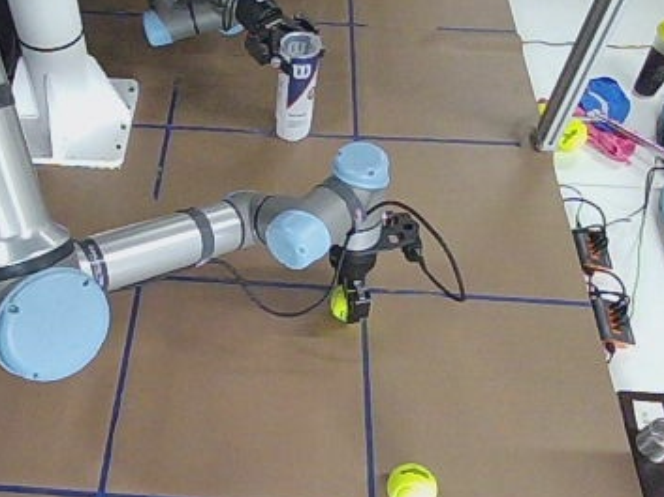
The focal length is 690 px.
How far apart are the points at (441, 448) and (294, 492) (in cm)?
23.8
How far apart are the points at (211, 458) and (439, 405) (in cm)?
37.1
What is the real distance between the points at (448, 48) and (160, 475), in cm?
121.3
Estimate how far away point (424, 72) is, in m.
1.588
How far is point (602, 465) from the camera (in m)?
1.049
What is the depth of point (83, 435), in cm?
107.3
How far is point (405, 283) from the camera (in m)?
1.248
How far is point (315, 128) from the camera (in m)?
1.465
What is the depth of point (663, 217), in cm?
145.1
